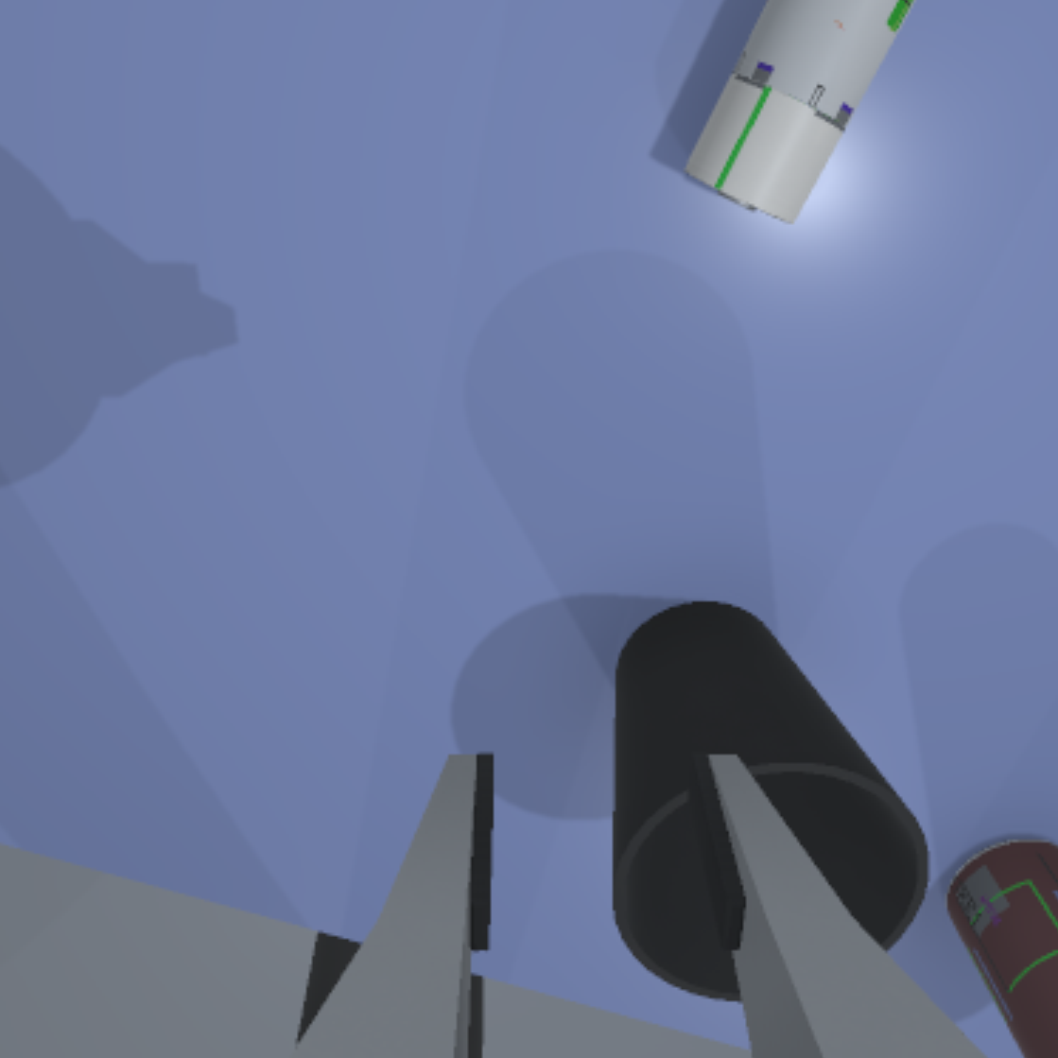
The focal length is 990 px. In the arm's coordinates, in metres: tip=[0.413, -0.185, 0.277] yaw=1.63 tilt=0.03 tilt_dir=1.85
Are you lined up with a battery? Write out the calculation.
Battery: pixel (801, 78)
Spot straight below the gripper: (531, 354)
Error right in the picture ≈ 0.065 m
Error up in the picture ≈ 0.080 m
Picture right, in the arm's axes = (cos(yaw), sin(yaw)) = (cos(1.63), sin(1.63)) = (-0.059, 0.998)
Picture up, in the arm's axes = (-sin(yaw), cos(yaw)) = (-0.998, -0.059)
Move = error right × picture right + error up × picture up = 0.065 × (-0.059, 0.998) + 0.080 × (-0.998, -0.059) = (-0.084, 0.060) m
Target = tip + move = (0.413, -0.185) + (-0.084, 0.060) = (0.329, -0.125) m
Length of the move = √((-0.084)² + 0.060²) = 0.103 m
Lined up (within 0.02 m)? 0.103 ≥ 0.02, so no
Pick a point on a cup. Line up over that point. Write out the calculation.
Cup: pixel (775, 724)
Spot straight below the gripper: (531, 354)
Error right in the picture ≈ 0.062 m
Error up in the picture ≈ -0.077 m
Picture right, in the arm's axes = (cos(yaw), sin(yaw)) = (cos(1.63), sin(1.63)) = (-0.059, 0.998)
Picture up, in the arm's axes = (-sin(yaw), cos(yaw)) = (-0.998, -0.059)
Move = error right × picture right + error up × picture up = 0.062 × (-0.059, 0.998) + (-0.077) × (-0.998, -0.059) = (0.073, 0.066) m
Target = tip + move = (0.413, -0.185) + (0.073, 0.066) = (0.486, -0.119) m
Length of the move = √(0.073² + 0.066²) = 0.098 m
Already lined up (within 0.02 m)? 0.098 ≥ 0.02, so no
